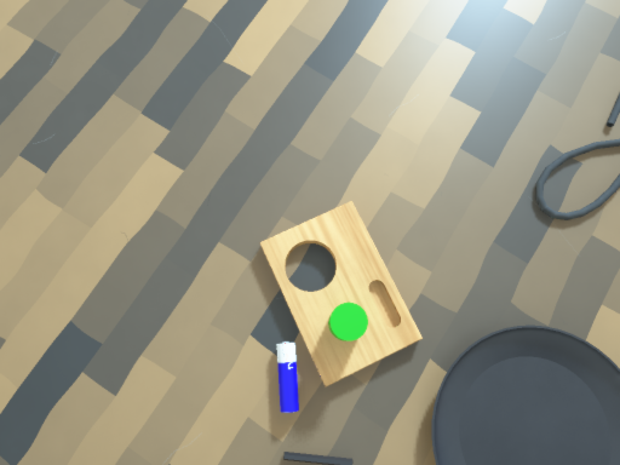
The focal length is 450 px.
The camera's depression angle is 76°.
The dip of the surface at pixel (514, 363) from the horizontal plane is 1°.
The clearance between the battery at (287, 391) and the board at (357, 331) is 0.7 centimeters.
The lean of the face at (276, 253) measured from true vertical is 90°.
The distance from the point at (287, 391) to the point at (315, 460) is 5.4 centimeters.
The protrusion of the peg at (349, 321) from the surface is 3.2 centimeters.
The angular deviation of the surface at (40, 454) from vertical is 90°.
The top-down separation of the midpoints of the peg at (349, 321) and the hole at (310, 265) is 5.3 centimeters.
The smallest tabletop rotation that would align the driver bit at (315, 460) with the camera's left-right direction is 6°.
